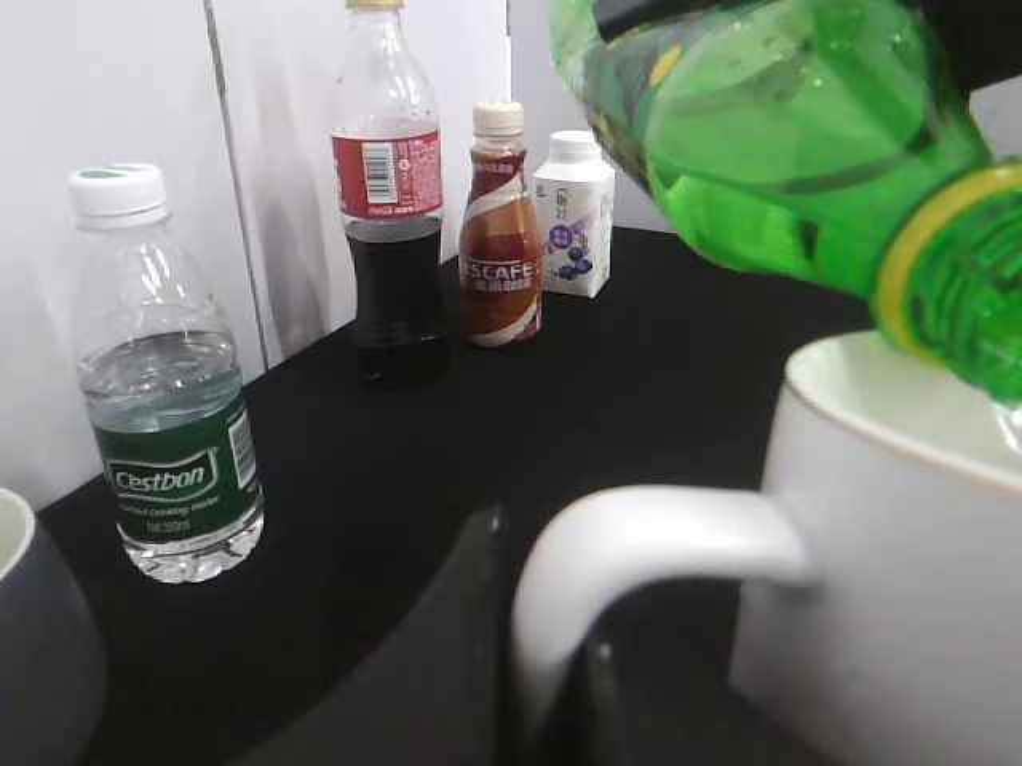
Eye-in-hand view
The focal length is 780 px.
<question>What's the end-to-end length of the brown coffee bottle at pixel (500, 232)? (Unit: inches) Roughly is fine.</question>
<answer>About 6 in.</answer>
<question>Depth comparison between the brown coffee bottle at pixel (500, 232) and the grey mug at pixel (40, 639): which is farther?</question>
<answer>The brown coffee bottle.</answer>
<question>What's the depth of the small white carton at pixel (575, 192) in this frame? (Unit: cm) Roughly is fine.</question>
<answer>About 62 cm.</answer>
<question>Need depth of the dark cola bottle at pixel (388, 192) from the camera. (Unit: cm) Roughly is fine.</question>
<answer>About 45 cm.</answer>
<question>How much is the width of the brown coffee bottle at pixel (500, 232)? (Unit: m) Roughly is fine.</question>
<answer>About 0.05 m.</answer>
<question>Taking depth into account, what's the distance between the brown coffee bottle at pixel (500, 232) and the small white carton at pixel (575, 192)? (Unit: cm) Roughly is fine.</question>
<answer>About 12 cm.</answer>
